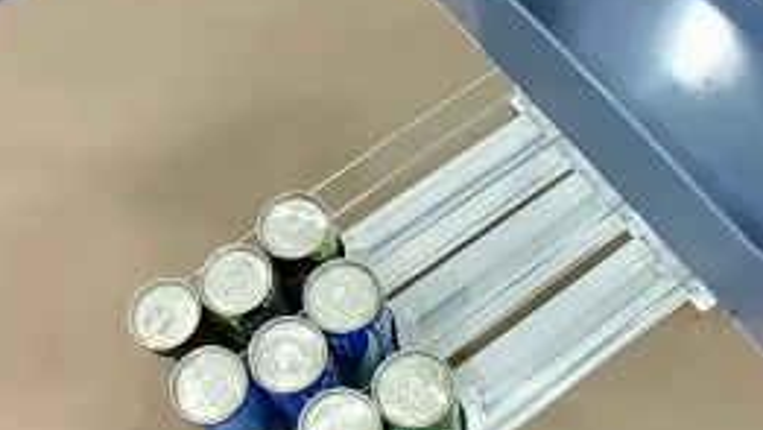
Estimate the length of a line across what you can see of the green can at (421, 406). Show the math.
Physical size ≈ 4.7 cm
Edge pixels: (384, 423), (453, 393)
Size in pixels = √((453 - 384)² + (423 - 393)²) = 75 px
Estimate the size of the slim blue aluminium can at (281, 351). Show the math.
Physical size ≈ 5.5 cm
Edge pixels: (260, 329), (318, 391)
Size in pixels = √((318 - 260)² + (391 - 329)²) = 85 px
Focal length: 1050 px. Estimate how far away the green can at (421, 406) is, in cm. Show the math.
Depth = focal length · physical size / size in pixels = 1050 · 4.7 / 75 = 65.8 cm
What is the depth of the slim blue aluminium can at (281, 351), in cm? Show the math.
Depth = focal length · physical size / size in pixels = 1050 · 5.5 / 85 = 67.9 cm
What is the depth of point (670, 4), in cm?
68.1
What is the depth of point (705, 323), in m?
0.804
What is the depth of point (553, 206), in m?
0.849
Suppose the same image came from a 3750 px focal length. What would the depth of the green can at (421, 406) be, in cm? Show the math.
Depth = focal length · physical size / size in pixels = 3750 · 4.7 / 75 = 235.0 cm
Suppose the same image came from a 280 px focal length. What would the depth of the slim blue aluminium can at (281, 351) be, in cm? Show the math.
Depth = focal length · physical size / size in pixels = 280 · 5.5 / 85 = 18.1 cm
